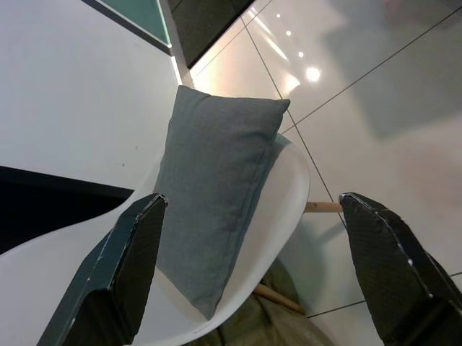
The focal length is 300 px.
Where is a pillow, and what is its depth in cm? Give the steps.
Pixel: (215, 167)
Edge pixels: (177, 287), (233, 98)
Span in pixels = √((233 - 177)² + (287 - 98)²) = 197 px
Actual span ≈ 37.6 cm
Distance = focal length · actual span / span in pixels = 300 · 37.6 / 197 = 57.3 cm
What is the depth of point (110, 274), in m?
0.068
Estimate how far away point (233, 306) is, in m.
0.534
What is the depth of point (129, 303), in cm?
7.5
